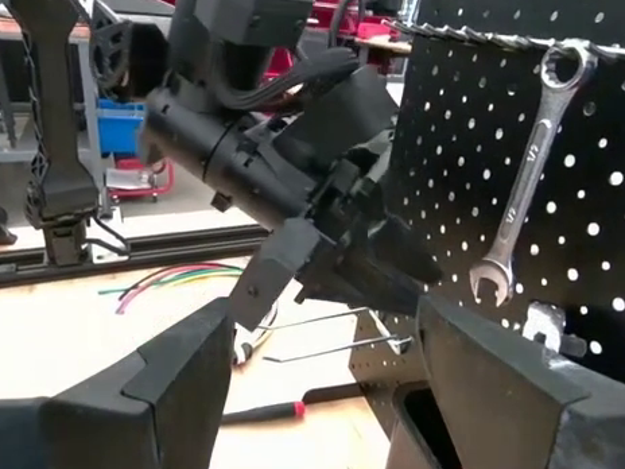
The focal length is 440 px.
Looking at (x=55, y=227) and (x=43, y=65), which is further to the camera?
(x=55, y=227)

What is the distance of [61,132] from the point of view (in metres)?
0.50

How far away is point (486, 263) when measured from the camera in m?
0.23

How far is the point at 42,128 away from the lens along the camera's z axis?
1.610ft

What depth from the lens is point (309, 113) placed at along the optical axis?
0.764 feet

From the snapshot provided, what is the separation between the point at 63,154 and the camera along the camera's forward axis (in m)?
0.52

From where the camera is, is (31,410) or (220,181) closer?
(31,410)

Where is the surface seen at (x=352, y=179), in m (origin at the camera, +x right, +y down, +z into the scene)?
(0.021, -0.030, 0.241)

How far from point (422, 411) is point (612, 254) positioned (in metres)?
0.12

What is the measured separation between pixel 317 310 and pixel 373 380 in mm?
185

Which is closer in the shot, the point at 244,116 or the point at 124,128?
the point at 244,116

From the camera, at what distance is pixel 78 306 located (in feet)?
1.81

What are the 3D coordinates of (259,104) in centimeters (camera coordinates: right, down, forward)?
(-2.9, -7.0, 23.2)

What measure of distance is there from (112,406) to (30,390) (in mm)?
477

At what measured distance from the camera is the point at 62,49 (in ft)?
1.51

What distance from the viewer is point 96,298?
569mm

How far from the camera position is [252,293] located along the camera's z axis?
0.20m

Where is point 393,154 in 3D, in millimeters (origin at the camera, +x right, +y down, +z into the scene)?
(67, -67, 367)

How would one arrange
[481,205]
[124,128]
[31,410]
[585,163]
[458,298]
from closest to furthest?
[31,410] → [585,163] → [481,205] → [458,298] → [124,128]

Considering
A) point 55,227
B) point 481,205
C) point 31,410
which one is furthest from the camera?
point 55,227

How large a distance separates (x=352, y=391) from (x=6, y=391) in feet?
1.18

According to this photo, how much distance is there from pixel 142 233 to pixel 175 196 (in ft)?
6.40

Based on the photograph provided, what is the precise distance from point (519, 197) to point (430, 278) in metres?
0.09
